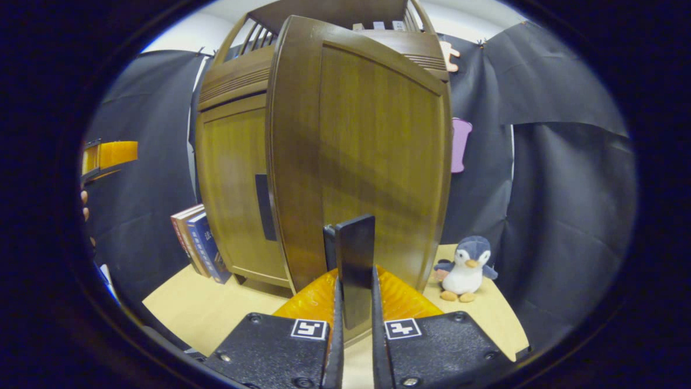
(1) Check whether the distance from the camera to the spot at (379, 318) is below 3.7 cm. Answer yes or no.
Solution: No.
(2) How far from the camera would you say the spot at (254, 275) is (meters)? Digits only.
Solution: 0.428
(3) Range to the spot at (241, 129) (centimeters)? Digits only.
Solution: 30.1
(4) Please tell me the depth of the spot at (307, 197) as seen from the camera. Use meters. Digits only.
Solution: 0.142
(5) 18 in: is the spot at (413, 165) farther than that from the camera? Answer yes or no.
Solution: No.
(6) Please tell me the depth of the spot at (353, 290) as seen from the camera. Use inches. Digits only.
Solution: 4.7
